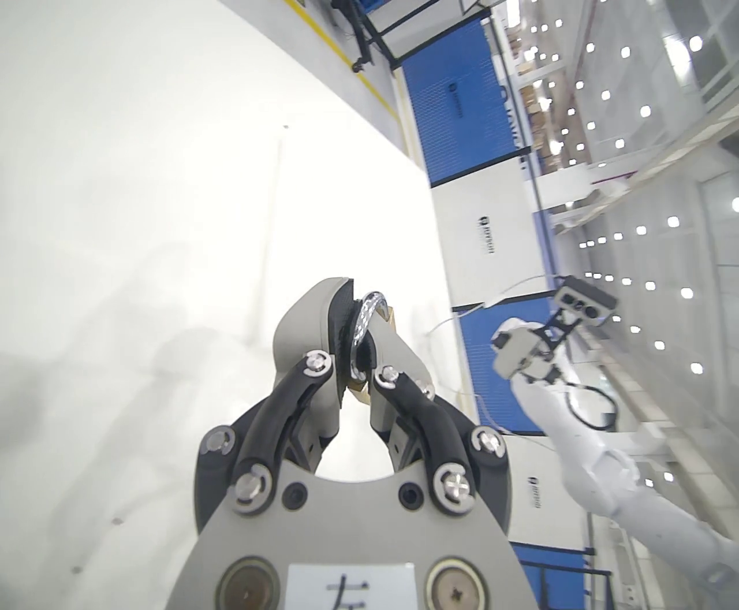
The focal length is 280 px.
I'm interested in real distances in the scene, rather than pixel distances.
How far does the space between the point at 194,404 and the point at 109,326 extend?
63 millimetres

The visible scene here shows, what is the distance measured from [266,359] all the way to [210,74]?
21.8 centimetres

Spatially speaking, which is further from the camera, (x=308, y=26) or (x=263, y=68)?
(x=308, y=26)

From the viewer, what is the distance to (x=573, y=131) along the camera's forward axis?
455.8 centimetres

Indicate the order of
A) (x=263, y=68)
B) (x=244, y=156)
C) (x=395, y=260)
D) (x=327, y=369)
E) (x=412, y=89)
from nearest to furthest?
(x=327, y=369) → (x=244, y=156) → (x=263, y=68) → (x=395, y=260) → (x=412, y=89)

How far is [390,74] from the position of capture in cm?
302.0

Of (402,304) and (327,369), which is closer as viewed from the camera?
(327,369)

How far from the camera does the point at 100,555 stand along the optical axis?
112mm

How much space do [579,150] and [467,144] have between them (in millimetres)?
3372

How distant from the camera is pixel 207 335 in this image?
0.173 metres

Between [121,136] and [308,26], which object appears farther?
[308,26]

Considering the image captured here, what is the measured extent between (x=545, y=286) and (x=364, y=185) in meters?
3.000

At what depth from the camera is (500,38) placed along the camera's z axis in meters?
2.482

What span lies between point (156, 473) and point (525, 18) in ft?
23.584

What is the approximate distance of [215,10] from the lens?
202mm

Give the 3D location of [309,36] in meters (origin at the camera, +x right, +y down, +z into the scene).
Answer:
(-0.320, -1.749, 1.691)

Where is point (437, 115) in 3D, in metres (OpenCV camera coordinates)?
(0.858, -2.068, 2.925)

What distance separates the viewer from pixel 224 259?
0.190 m

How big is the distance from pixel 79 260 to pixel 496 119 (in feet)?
11.377

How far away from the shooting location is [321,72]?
174.8 cm

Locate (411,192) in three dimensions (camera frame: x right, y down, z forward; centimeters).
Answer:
(11.1, -24.0, 58.3)

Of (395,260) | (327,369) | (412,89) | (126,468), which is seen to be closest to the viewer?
(327,369)

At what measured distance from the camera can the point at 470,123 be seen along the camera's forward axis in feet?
9.126
